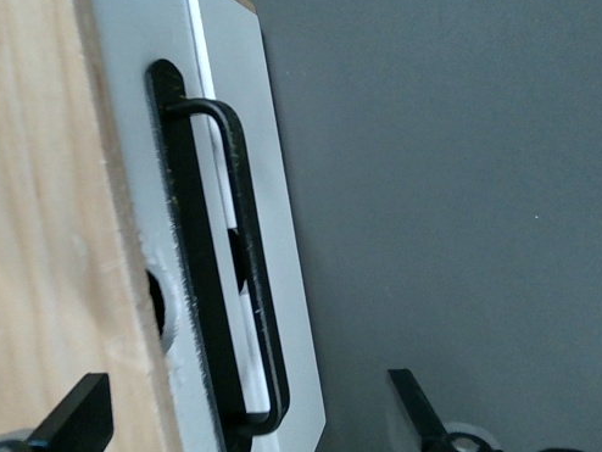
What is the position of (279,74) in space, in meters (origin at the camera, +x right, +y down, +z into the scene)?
(-0.017, -0.116, 0.361)

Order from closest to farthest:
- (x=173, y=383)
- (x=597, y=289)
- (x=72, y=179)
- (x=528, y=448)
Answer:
(x=72, y=179)
(x=173, y=383)
(x=597, y=289)
(x=528, y=448)

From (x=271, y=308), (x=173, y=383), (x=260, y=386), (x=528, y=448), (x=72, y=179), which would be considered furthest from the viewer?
(x=528, y=448)

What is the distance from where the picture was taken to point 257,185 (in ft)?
1.020

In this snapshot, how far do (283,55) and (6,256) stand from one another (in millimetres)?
244

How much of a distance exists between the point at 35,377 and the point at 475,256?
28.6 cm

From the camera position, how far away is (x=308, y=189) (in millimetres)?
370

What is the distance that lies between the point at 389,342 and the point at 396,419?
0.792 ft

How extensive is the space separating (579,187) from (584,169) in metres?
0.012

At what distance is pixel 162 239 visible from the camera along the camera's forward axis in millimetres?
205

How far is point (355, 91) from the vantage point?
34.8 centimetres

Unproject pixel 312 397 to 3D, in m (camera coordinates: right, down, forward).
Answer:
(0.009, 0.133, 0.366)

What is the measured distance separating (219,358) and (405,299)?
17.6cm

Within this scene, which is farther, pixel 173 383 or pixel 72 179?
pixel 173 383

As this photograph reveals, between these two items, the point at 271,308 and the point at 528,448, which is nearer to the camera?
the point at 271,308

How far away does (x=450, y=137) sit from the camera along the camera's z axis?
0.336 meters

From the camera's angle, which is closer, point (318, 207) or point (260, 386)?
point (260, 386)

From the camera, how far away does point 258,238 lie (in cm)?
22.6

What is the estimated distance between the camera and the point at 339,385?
0.392 metres

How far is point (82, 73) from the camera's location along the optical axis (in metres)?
0.168

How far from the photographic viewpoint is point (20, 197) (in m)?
0.186

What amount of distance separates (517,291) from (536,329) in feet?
0.101

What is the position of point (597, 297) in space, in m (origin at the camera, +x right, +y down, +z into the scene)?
(0.202, 0.049, 0.329)
